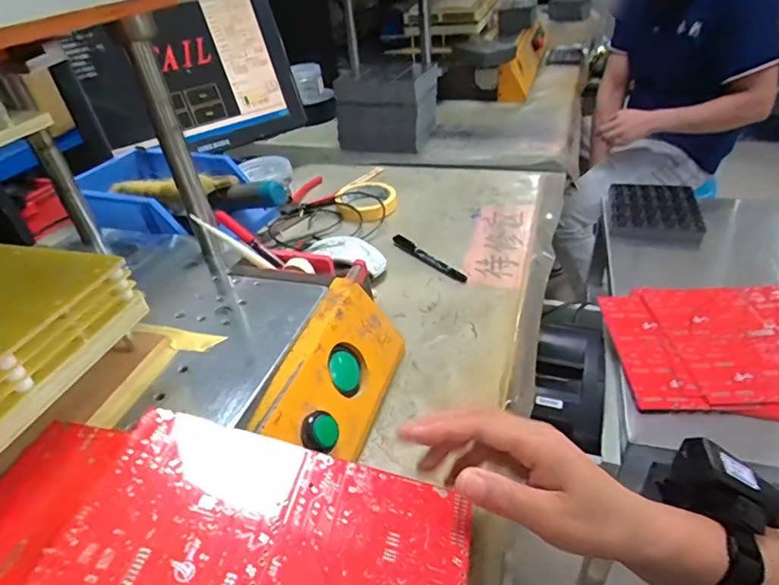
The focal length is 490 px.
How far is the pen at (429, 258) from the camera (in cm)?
65.1
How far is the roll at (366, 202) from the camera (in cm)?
77.8
